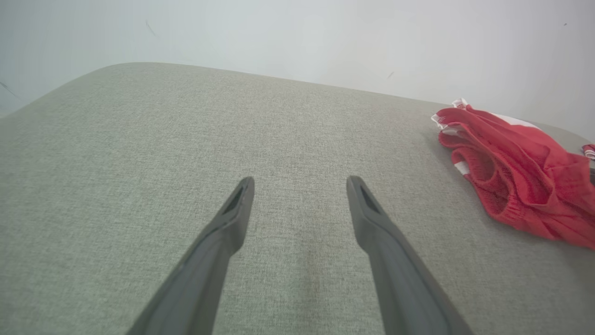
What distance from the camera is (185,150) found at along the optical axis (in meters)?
0.214

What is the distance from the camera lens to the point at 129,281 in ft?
0.440

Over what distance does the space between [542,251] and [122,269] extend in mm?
337

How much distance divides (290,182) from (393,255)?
5.51 inches

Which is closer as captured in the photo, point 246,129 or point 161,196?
point 161,196

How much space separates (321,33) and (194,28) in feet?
0.985

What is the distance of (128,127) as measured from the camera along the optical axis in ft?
0.752

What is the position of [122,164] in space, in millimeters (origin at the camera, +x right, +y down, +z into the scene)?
(-154, -11, 192)

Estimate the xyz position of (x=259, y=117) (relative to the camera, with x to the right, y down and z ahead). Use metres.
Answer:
(-0.047, -0.072, 0.271)

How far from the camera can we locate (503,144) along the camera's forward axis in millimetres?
214

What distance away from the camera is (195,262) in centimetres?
6.7

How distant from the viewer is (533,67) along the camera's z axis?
0.572 metres

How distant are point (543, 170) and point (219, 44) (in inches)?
24.64

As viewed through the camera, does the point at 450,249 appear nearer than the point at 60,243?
No

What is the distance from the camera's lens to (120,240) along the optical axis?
149 mm

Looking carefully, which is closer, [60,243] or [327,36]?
[60,243]

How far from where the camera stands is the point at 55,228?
0.147m
